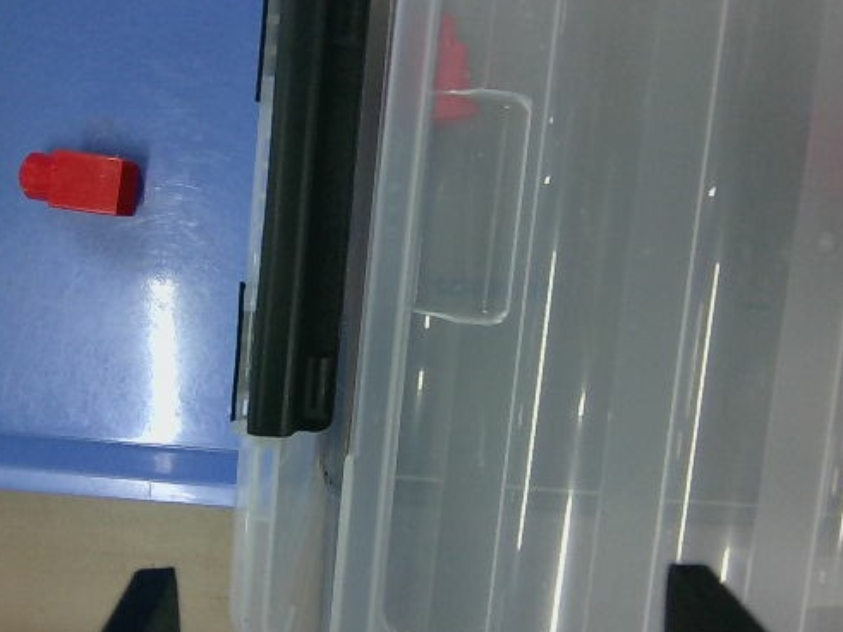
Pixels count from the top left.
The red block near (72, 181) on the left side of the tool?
Yes
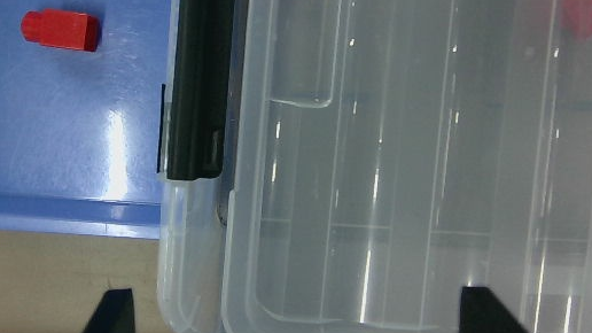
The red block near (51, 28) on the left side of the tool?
Yes
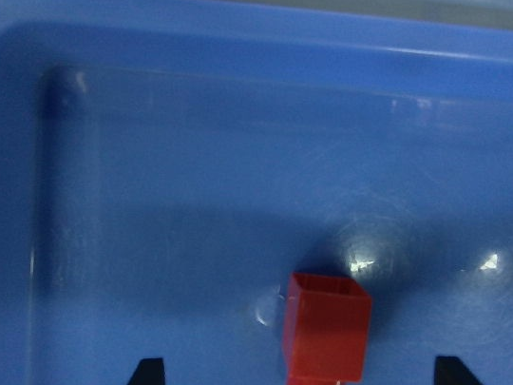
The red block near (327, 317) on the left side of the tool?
No
